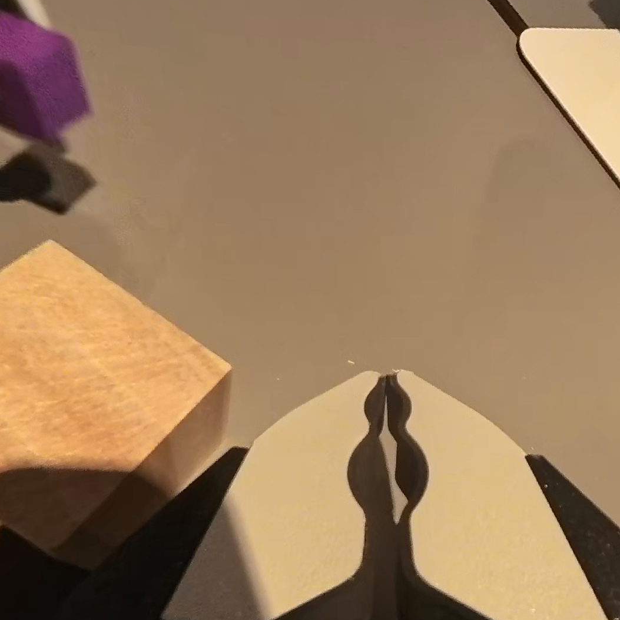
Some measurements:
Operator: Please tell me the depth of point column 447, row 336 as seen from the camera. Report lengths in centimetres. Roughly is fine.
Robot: Looks like 19 cm.
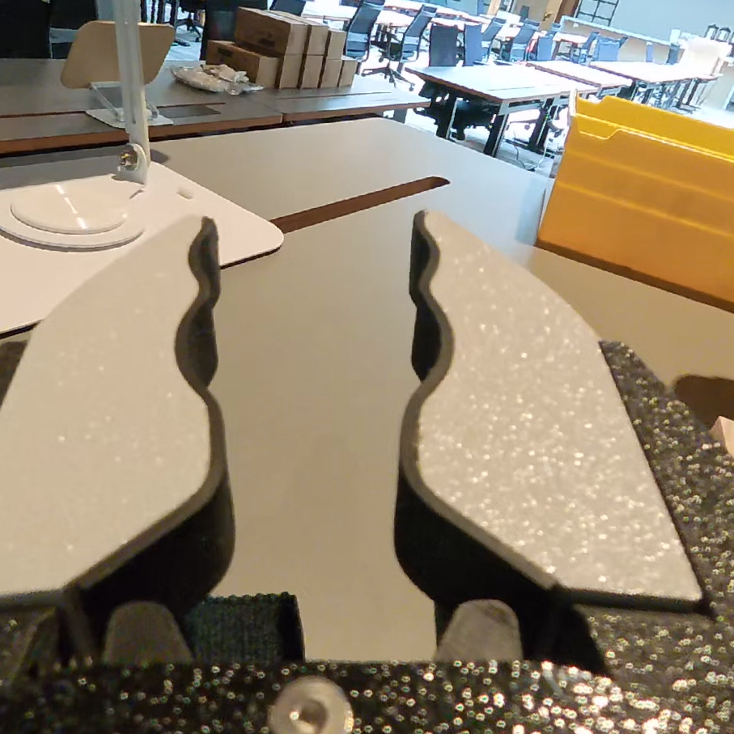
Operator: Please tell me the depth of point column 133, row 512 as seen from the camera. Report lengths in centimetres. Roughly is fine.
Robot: Looks like 7 cm.
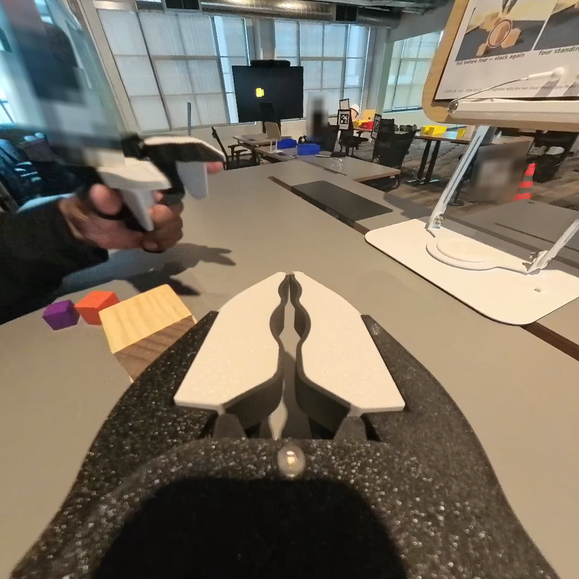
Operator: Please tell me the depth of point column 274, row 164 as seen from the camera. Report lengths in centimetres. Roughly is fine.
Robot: Looks like 81 cm.
